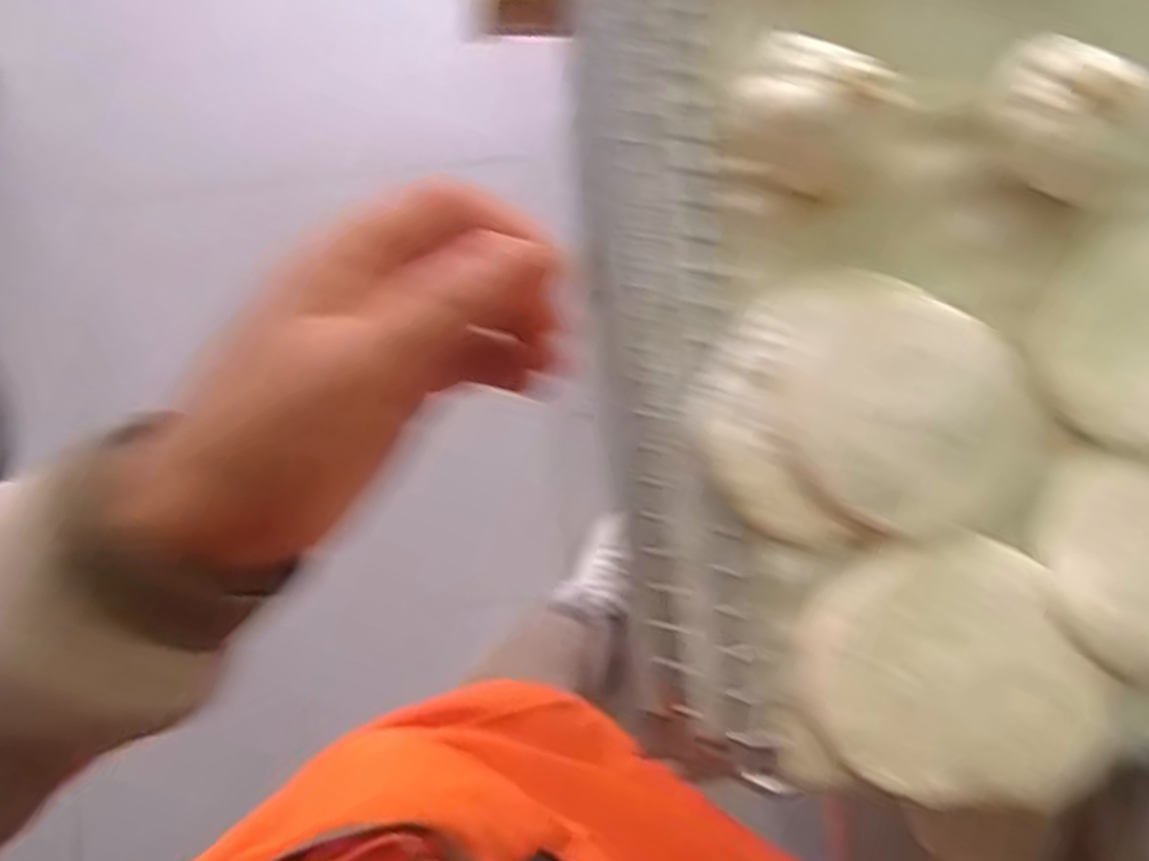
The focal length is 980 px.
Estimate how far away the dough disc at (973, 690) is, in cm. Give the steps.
Edges: (790, 681), (1113, 683)
Physical size ≈ 11.0 cm
Apparent size = √((1113 - 790)² + (683 - 681)²) = 323 px
Depth = focal length × physical size / apparent size = 980 × 11.0 / 323 = 33.4 cm
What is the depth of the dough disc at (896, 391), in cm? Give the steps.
Edges: (776, 413), (1046, 415)
Physical size ≈ 9.6 cm
Apparent size = √((1046 - 776)² + (415 - 413)²) = 270 px
Depth = focal length × physical size / apparent size = 980 × 9.6 / 270 = 34.8 cm
